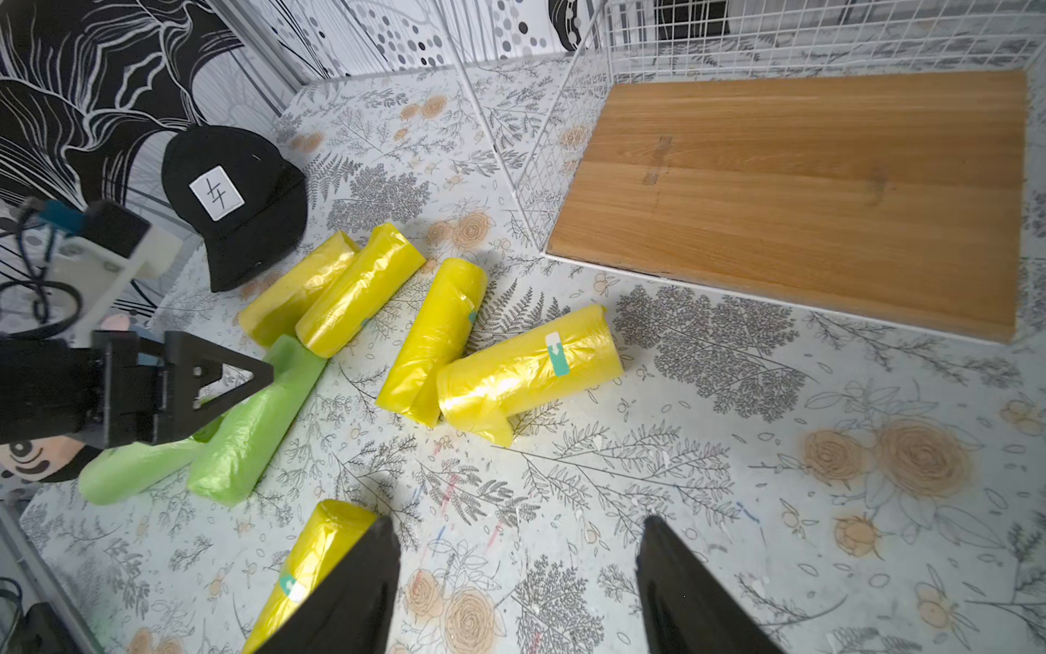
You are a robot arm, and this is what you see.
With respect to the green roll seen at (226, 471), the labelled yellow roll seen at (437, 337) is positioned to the right in the frame.
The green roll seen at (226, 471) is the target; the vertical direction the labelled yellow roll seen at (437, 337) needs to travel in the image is down.
